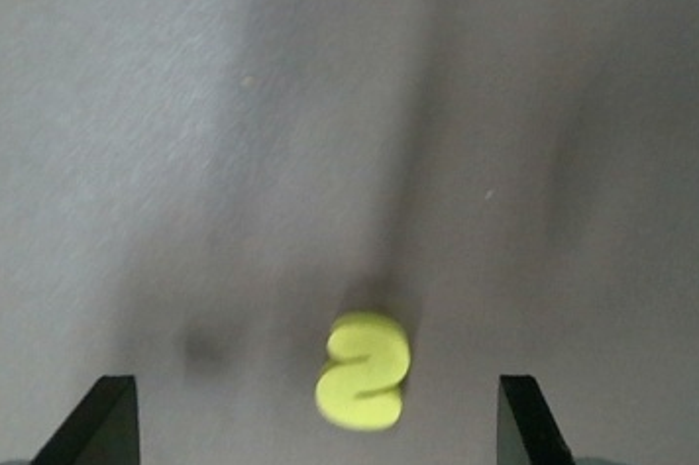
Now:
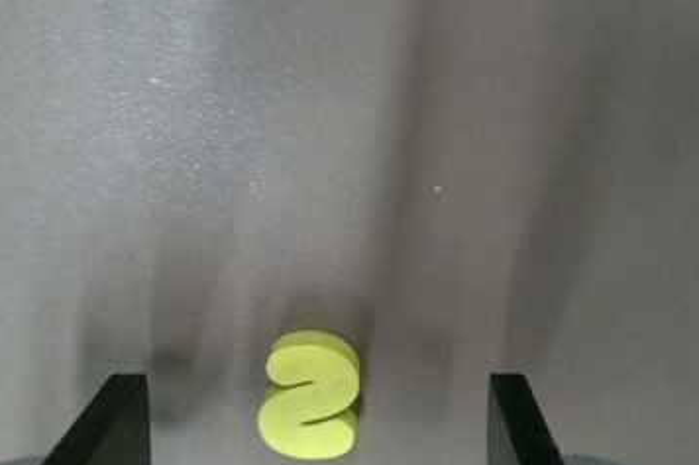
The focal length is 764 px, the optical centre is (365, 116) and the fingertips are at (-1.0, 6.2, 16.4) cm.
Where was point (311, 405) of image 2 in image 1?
[365, 379]
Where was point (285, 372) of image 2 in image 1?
[344, 347]
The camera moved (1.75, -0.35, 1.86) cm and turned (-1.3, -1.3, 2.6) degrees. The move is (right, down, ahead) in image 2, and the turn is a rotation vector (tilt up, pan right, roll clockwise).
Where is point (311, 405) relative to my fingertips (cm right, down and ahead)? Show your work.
Match in image 1: (365, 379)
Lens distortion: small
Corrected for the turn = (365, 379) rotated by (1.3, 1.3, -2.6) degrees = (394, 359)
Disparity in x = 394 - 311 = 83 px
Pixels from centre = 394 - 365 = 29 px
Depth = (focal length · move right - pixels from centre · move ahead) / disparity = (764 · 1.75 - 29 · 1.86) / 83 = (1337 - 53.94) / 83 = 1283.06 / 83 = 15.5 cm
Right of the camera = (x - centre x) · depth / focal length = (311 - 365) · 15.5 / 764 = -1.1 cm
Down from the camera = (y - centre y) · depth / focal length = (405 - 116) · 15.5 / 764 = 5.9 cm
From the fingertips = (right, down, depth) - fingertips = (-1.1, 5.9, 15.5) - (-1.0, 6.2, 16.4) = (-0.1, -0.3, -0.9) cm
Would closing now pinch that exact spot? yes
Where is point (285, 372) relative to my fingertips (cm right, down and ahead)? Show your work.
Match in image 1: (344, 347)
Lens distortion: small
Corrected for the turn = (344, 347) rotated by (1.3, 1.3, -2.6) degrees = (371, 328)
Disparity in x = 371 - 285 = 86 px
Pixels from centre = 371 - 365 = 6 px
Depth = (focal length · move right - pixels from centre · move ahead) / disparity = (764 · 1.75 - 6 · 1.86) / 86 = (1337 - 11.16) / 86 = 1325.84 / 86 = 15.4 cm
Right of the camera = (x - centre x) · depth / focal length = (285 - 365) · 15.4 / 764 = -1.6 cm
Down from the camera = (y - centre y) · depth / focal length = (372 - 116) · 15.4 / 764 = 5.2 cm
From the fingertips = (right, down, depth) - fingertips = (-1.6, 5.2, 15.4) - (-1.0, 6.2, 16.4) = (-0.6, -1.0, -1.0) cm
Would closing now pinch that exact spot? maybe
